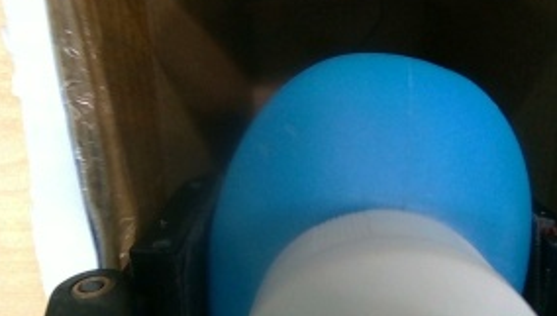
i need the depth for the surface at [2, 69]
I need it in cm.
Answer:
About 26.4 centimeters
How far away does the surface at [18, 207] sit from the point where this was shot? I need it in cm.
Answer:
About 28.2 centimeters
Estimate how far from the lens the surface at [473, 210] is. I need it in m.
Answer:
About 0.070 meters
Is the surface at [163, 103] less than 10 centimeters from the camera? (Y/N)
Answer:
Y
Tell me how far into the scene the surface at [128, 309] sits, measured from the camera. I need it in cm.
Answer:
About 6.2 centimeters
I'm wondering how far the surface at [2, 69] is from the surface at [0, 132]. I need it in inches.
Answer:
About 1.5 inches
